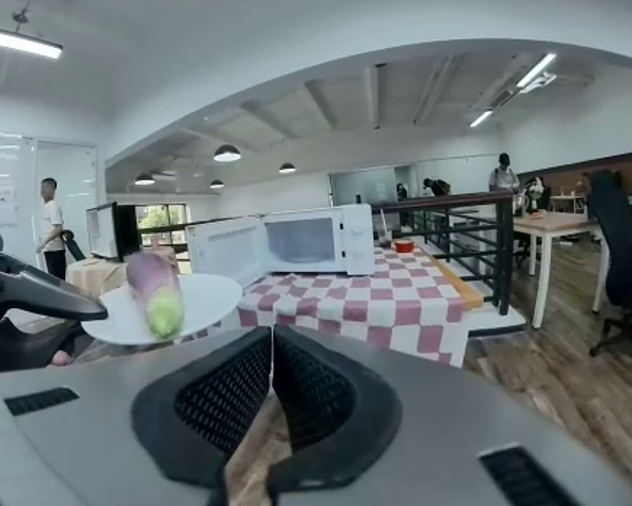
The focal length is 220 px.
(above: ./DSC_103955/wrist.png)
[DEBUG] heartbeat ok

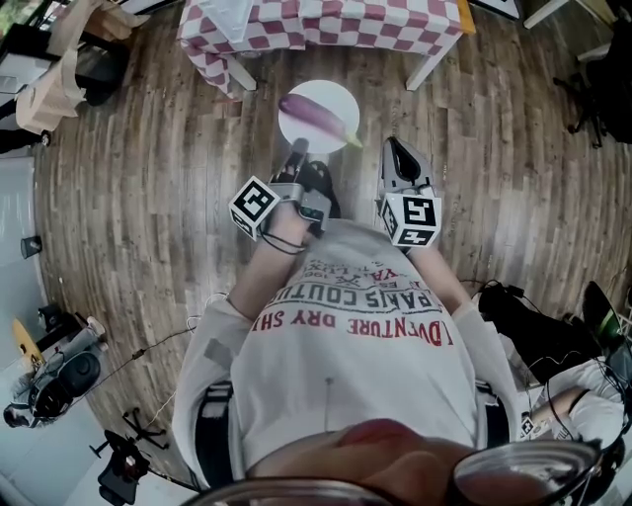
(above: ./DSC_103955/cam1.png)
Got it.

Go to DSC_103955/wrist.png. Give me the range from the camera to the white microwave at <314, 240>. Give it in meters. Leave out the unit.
0.88
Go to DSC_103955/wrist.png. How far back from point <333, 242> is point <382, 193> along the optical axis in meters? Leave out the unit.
5.05
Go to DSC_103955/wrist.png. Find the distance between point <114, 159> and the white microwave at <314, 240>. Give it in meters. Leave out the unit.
3.57
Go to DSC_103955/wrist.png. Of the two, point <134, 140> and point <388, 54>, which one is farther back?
point <134, 140>
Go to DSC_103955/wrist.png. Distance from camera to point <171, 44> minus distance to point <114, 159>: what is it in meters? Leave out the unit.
-0.71
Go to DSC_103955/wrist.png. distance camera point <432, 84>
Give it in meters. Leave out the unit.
3.61
